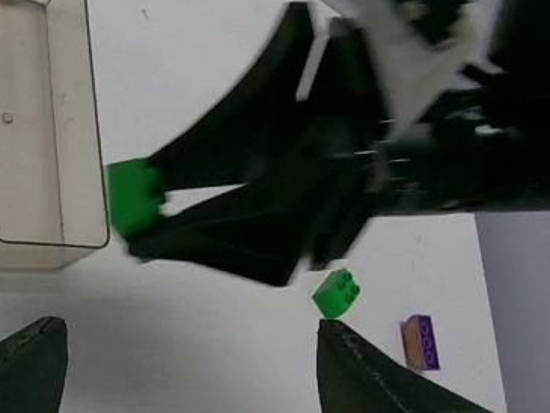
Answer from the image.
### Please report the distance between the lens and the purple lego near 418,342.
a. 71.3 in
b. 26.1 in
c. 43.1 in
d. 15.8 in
b. 26.1 in

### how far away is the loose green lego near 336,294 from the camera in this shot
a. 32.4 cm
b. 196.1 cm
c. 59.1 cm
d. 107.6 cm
c. 59.1 cm

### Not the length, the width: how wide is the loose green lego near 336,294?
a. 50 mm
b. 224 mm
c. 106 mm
a. 50 mm

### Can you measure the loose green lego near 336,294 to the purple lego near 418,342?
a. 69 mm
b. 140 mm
b. 140 mm

